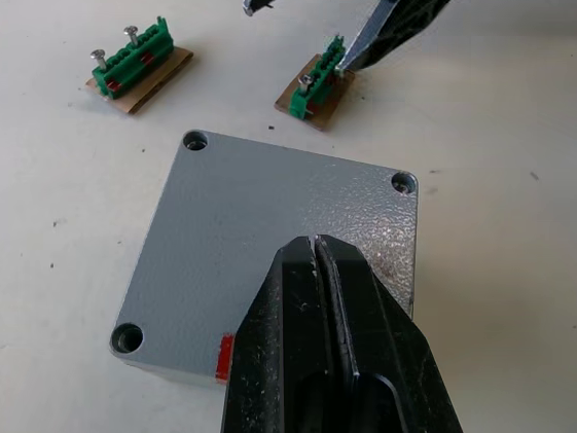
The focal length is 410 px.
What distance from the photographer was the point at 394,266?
108mm

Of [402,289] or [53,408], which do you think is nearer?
[402,289]

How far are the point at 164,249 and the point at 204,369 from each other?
1.29 inches

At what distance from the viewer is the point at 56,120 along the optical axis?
7.55 inches

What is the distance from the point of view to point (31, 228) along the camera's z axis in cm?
16.5

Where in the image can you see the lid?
[274, 249]

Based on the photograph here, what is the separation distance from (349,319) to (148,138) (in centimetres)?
15.9

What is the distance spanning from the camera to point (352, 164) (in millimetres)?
123

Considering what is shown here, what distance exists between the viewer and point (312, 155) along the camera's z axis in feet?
0.40

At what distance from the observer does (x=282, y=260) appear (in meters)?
0.09

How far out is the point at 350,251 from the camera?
9.3 centimetres

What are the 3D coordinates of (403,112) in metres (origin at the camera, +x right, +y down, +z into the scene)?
(0.060, -0.055, 0.215)

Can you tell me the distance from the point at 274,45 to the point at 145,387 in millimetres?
184

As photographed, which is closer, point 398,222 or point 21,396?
point 398,222

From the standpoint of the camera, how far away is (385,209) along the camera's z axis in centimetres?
11.7

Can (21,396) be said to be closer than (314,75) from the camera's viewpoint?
Yes

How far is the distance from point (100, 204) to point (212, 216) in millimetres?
89

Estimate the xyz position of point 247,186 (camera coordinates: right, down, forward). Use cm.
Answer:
(-1.2, -0.9, 11.6)
